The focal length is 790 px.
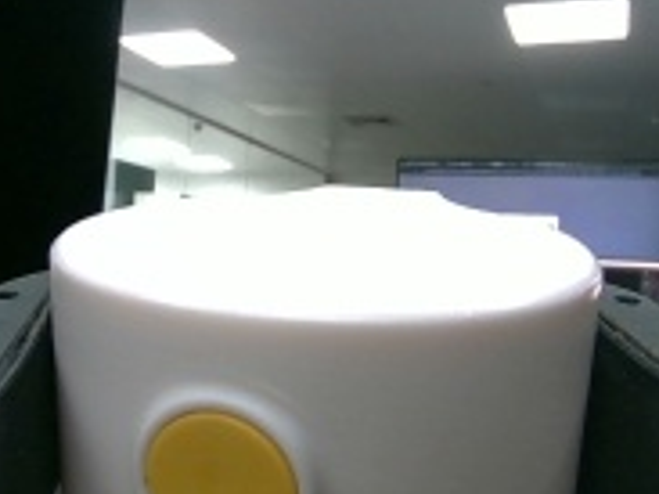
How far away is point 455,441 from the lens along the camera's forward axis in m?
0.07

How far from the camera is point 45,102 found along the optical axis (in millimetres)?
1309

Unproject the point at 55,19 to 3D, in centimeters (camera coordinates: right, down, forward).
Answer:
(-46.9, -38.9, 130.4)

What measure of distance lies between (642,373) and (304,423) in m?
0.04

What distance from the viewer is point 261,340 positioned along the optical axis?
66 mm

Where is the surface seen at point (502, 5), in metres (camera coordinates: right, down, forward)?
(0.867, -1.234, 4.185)

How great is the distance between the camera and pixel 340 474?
0.225ft

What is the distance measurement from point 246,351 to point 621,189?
15.718 feet

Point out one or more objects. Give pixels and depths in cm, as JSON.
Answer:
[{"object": "yellow button", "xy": [225, 488], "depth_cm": 6.9}, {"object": "white cap", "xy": [325, 434], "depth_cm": 6.8}]

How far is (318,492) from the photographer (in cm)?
6.9

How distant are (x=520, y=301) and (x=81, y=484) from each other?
0.05 meters

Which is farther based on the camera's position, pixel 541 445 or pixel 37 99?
pixel 37 99

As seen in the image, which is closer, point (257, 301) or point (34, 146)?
point (257, 301)

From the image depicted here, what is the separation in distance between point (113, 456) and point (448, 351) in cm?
3.3

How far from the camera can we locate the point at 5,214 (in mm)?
1329

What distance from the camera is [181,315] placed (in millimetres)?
68

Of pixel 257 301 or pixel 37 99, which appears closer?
pixel 257 301

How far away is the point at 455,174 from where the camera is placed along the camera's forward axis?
15.442ft
